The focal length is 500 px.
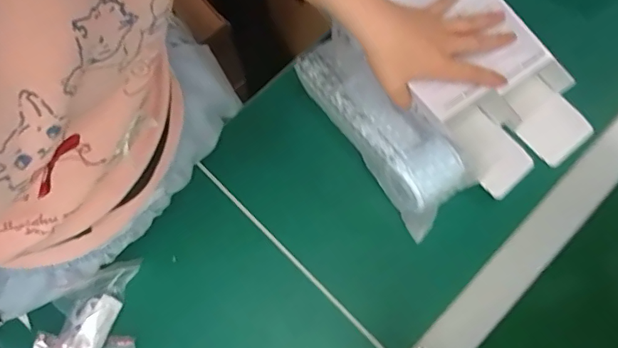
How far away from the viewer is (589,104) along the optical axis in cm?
54.4

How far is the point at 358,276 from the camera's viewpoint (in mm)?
515

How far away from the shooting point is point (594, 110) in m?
0.541

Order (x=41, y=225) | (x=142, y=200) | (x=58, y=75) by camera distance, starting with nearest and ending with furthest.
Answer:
1. (x=58, y=75)
2. (x=41, y=225)
3. (x=142, y=200)

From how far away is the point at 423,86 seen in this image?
45.1 centimetres

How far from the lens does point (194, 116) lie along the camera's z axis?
458mm

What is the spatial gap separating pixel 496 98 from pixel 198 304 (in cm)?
37.9

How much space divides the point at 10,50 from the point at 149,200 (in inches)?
8.99

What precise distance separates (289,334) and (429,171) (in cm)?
21.7

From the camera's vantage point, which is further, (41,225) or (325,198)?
(325,198)

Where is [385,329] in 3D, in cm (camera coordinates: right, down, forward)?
(7.7, 15.6, 49.6)

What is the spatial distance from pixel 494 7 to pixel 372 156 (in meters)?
0.196

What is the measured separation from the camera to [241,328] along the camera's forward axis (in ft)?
1.642

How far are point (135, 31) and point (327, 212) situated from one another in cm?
32.6

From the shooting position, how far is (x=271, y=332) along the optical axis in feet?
1.654

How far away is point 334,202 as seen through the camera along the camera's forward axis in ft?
1.749

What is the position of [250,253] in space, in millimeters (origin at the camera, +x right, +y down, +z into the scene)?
(-61, 84, 521)

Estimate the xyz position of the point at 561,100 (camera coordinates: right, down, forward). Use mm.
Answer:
(279, -81, 548)

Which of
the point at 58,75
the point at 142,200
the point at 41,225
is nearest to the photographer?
the point at 58,75

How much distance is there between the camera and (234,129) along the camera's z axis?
0.540 metres

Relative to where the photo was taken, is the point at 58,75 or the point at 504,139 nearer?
the point at 58,75

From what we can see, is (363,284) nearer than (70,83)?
No

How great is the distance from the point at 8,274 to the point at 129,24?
275 mm
